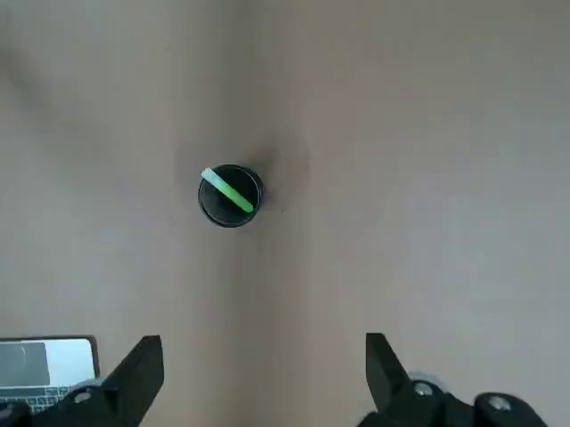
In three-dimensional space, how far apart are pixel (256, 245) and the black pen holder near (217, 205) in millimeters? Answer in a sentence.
From pixel (256, 245) to the black pen holder near (217, 205) it is 128 mm.
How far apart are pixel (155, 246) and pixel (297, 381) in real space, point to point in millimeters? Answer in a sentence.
The distance separating pixel (155, 246) and pixel (297, 381) is roughly 350 mm.
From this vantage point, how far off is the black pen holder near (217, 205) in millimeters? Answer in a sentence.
The picture puts the black pen holder near (217, 205) at a depth of 493 mm.
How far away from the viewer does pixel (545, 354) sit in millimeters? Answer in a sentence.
Seen from the camera, pixel (545, 354) lies at a depth of 593 mm.
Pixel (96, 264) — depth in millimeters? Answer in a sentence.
The z-distance from the camera to pixel (96, 264) is 609 mm.
